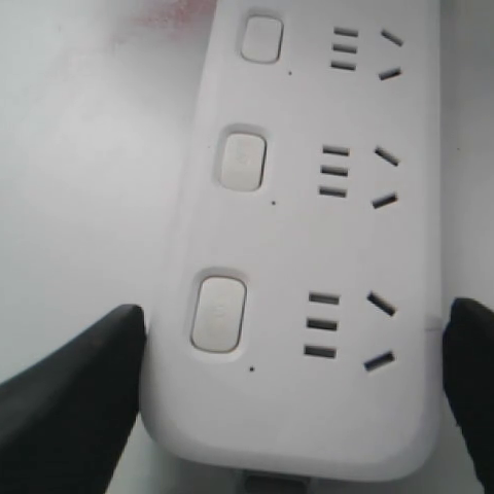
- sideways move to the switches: Left 1.4 cm
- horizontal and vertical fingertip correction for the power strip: Right 0.1 cm, up 2.8 cm
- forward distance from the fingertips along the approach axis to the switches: 2.1 cm
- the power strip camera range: 11.8 cm
